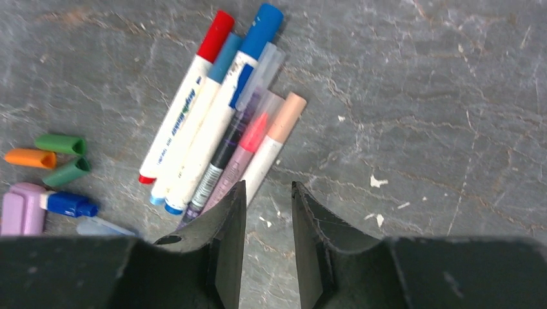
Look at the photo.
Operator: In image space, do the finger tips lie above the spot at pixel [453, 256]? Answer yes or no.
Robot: Yes
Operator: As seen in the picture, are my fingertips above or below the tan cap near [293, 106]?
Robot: Below
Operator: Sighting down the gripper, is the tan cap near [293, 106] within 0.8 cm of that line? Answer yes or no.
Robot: No
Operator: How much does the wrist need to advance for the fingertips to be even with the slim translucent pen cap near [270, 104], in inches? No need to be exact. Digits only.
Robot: 2
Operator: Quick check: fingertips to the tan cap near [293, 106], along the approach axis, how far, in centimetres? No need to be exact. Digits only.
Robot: 5
